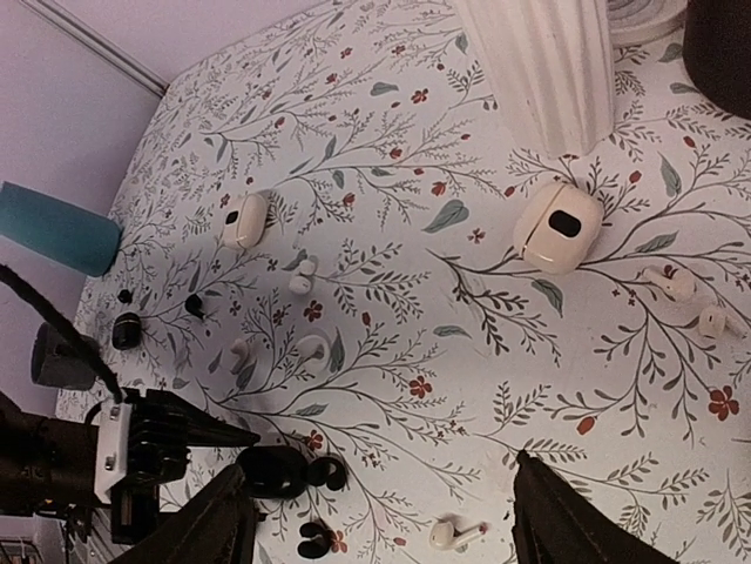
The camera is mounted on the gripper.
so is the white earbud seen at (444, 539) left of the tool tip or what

no

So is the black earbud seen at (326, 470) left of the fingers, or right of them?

left

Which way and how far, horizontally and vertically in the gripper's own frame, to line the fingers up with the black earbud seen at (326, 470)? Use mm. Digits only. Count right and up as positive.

(-34, -132)

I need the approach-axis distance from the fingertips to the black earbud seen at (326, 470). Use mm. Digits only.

106

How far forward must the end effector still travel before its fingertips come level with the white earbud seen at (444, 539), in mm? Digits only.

50

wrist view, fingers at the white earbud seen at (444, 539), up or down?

down

